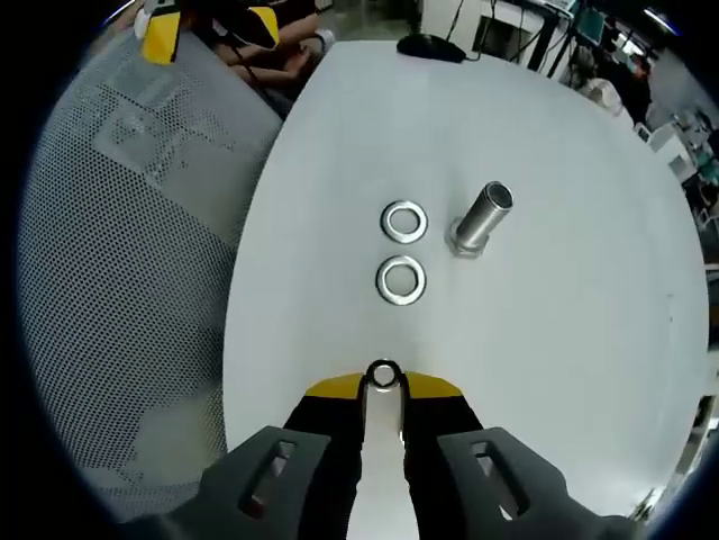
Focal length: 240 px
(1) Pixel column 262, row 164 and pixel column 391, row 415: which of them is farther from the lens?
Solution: Pixel column 262, row 164.
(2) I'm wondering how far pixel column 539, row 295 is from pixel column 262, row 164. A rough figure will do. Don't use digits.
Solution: Thirty centimetres.
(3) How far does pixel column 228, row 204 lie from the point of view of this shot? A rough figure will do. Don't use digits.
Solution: Twenty centimetres.
